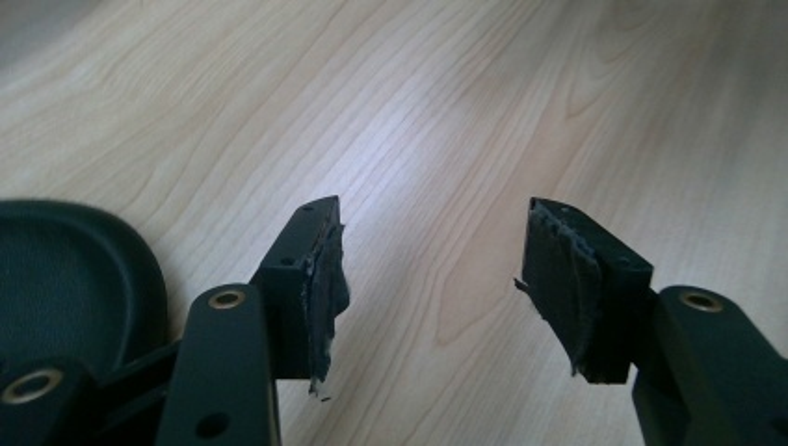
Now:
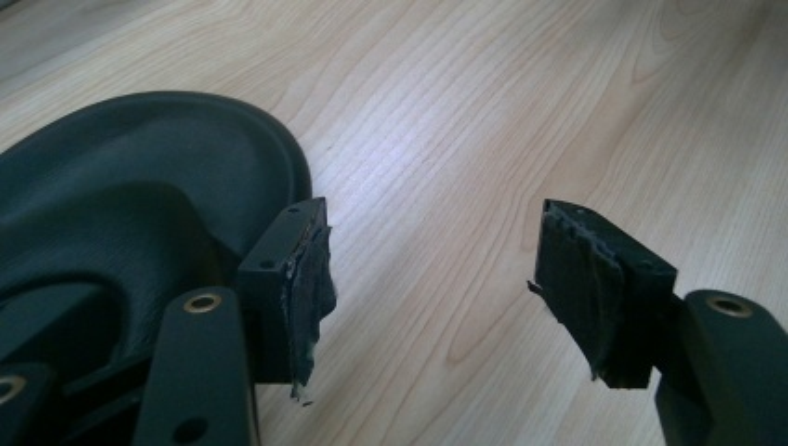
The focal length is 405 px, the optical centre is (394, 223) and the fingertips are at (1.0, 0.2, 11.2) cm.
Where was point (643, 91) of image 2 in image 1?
[581, 126]
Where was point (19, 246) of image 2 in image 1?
out of view
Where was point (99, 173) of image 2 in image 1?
out of view
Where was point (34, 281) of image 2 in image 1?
out of view
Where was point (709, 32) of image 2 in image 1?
[652, 47]
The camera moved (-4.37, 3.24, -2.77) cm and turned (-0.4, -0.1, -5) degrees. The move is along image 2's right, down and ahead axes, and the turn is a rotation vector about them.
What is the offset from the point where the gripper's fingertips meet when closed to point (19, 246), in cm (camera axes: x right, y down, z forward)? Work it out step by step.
Match in image 1: out of view, so can't triangulate
Depth ≈ 10.6 cm
Right of the camera = (x − centre x) × depth / focal length = (19 − 394) × 10.6 / 405 = -9.8 cm
Down from the camera = (y − centre y) × depth / focal length = (246 − 223) × 10.6 / 405 = 0.6 cm
From the fingertips = (right, down, depth) − fingertips = (-9.8, 0.6, 10.6) − (1.0, 0.2, 11.2) = (-10.8, 0.4, -0.6) cm
Between the fingers? no
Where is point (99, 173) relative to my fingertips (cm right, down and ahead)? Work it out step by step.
Match in image 1: out of view, so can't triangulate
Depth ≈ 14.8 cm
Right of the camera = (x − centre x) × depth / focal length = (99 − 394) × 14.8 / 405 = -10.8 cm
Down from the camera = (y − centre y) × depth / focal length = (173 − 223) × 14.8 / 405 = -1.8 cm
From the fingertips = (right, down, depth) − fingertips = (-10.8, -1.8, 14.8) − (1.0, 0.2, 11.2) = (-11.8, -2.0, 3.6) cm
Between the fingers? no
